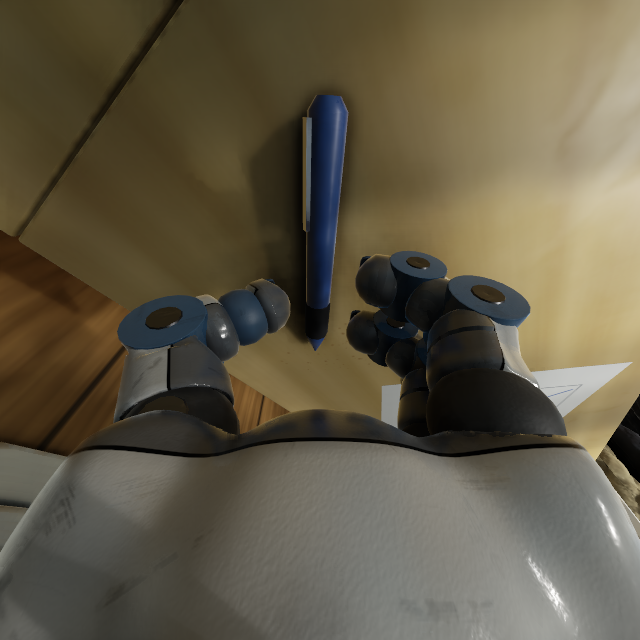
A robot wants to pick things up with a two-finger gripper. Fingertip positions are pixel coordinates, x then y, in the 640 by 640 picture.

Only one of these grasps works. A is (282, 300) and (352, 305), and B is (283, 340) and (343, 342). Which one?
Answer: A

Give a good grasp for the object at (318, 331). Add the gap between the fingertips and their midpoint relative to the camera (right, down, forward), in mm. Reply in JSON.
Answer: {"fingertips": [[286, 264], [351, 267]], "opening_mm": 37, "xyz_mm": [0, -31, 128]}

